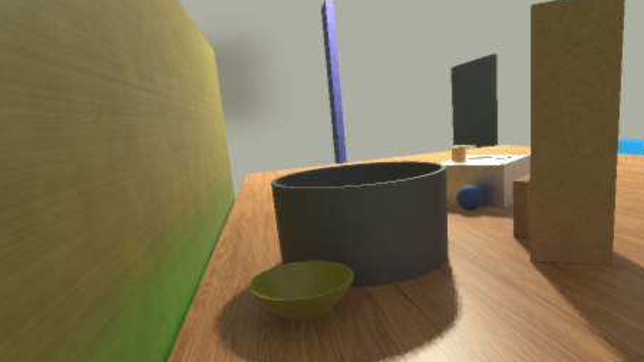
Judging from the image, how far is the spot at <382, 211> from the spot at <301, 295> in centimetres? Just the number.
10.9
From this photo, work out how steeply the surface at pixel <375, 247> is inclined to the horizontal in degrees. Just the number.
89
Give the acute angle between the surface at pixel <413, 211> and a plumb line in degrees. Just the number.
1
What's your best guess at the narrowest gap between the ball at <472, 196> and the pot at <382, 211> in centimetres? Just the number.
14.2
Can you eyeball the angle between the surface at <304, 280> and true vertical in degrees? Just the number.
41
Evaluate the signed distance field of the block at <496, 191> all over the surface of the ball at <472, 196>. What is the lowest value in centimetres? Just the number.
0.9
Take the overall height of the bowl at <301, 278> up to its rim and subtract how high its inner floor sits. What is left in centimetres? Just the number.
2.7
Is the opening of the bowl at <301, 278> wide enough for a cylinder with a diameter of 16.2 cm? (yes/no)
no
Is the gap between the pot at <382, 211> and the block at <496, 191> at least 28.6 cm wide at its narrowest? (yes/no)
no
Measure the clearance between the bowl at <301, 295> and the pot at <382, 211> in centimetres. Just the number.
0.7
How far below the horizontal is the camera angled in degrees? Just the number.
8
